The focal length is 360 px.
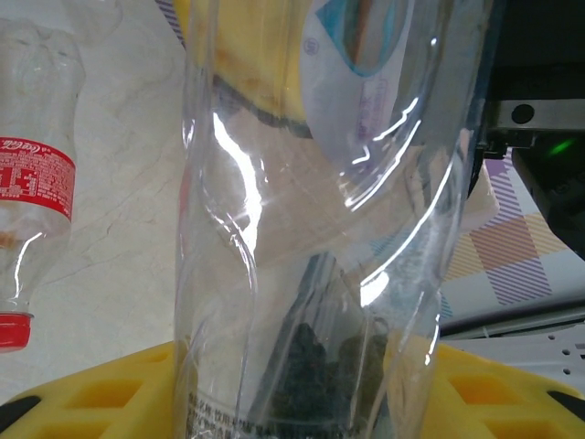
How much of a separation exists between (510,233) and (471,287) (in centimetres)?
13.2

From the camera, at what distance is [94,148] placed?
1.120ft

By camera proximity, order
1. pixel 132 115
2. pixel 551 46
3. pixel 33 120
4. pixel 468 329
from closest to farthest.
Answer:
1. pixel 551 46
2. pixel 33 120
3. pixel 132 115
4. pixel 468 329

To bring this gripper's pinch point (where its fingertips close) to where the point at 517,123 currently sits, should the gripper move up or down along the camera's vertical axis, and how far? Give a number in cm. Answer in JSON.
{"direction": "up", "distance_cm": 6.6}

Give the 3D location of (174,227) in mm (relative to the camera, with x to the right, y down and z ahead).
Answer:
(-124, 7, 391)

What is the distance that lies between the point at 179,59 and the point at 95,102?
0.19 meters

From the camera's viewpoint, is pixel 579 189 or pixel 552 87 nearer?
pixel 552 87

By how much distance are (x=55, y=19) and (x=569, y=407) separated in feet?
1.53

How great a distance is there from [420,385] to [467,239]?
634 millimetres

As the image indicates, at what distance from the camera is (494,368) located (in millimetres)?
71

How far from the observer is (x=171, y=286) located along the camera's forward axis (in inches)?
14.17

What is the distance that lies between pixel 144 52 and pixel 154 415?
490 mm

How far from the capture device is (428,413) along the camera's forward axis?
0.212 ft

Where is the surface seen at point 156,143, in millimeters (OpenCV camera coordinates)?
(-152, -90, 416)

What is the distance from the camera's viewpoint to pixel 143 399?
2.43 inches

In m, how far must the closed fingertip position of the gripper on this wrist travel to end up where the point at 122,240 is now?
0.28

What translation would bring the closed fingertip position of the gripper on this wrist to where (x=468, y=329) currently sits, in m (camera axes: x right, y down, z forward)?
(0.367, 0.187, 0.631)

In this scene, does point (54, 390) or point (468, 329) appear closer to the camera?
point (54, 390)

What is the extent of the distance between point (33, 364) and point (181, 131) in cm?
30.7

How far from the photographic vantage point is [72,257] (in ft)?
0.94

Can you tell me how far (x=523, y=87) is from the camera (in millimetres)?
110

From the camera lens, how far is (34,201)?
0.22 metres

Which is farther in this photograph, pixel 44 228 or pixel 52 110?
pixel 52 110

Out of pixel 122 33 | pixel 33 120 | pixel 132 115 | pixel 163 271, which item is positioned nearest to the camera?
pixel 33 120

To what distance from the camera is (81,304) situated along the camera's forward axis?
0.920 feet

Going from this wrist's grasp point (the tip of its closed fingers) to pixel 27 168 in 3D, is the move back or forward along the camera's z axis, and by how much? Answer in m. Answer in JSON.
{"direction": "forward", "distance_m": 0.129}

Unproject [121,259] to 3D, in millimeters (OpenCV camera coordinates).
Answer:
(-151, 35, 324)
